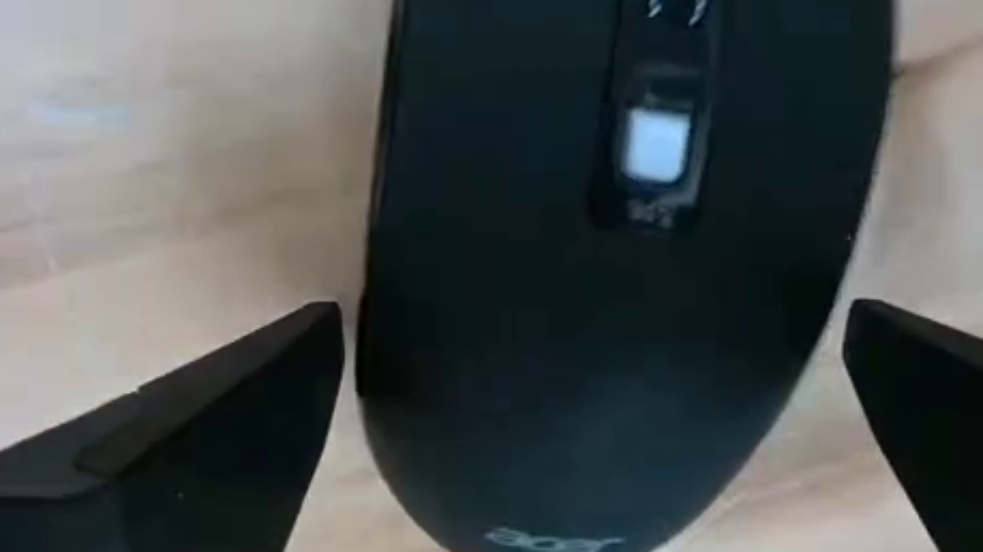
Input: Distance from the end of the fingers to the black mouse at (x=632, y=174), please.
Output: 1.3 inches
